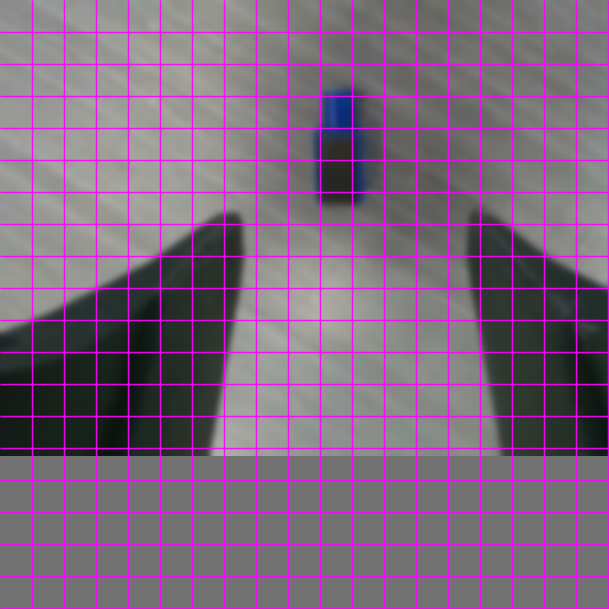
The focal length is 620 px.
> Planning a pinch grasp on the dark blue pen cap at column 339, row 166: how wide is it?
0.6 inches.
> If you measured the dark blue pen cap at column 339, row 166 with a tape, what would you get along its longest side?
1.3 inches.
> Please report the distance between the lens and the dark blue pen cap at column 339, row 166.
7.1 inches.
